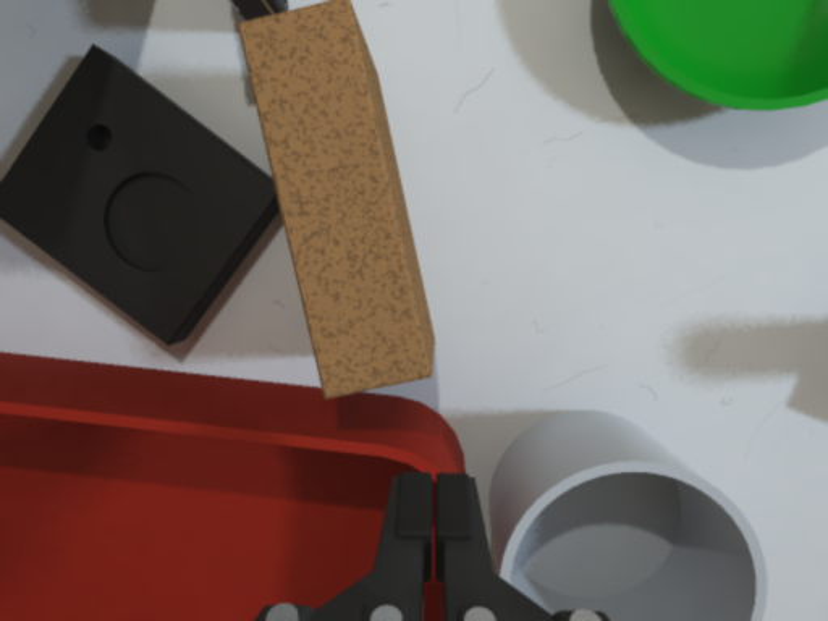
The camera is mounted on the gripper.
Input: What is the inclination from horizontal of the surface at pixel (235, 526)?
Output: ~0°
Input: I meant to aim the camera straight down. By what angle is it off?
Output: ~6°
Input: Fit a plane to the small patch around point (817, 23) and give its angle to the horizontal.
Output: ~21°
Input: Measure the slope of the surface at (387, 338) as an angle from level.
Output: ~0°
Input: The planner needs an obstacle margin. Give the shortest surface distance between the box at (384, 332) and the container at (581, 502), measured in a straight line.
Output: ~4cm
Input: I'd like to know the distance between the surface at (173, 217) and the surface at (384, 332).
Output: ~10cm
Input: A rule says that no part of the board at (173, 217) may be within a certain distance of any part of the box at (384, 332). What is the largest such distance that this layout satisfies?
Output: ~1cm
